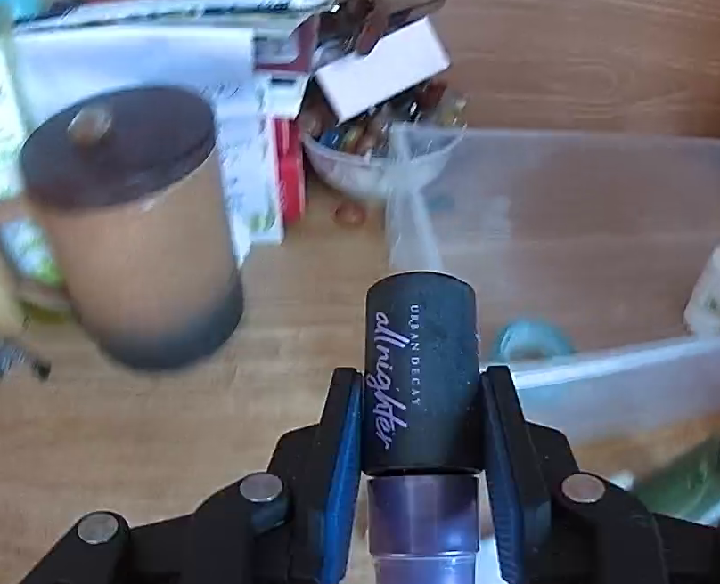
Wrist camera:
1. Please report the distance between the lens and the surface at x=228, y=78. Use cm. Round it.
24 centimeters
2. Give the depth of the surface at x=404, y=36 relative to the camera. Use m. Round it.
0.29 meters
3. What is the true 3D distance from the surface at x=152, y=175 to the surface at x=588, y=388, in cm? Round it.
18 centimeters
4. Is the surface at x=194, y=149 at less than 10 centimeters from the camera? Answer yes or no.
no
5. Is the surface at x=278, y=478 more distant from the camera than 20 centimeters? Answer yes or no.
no
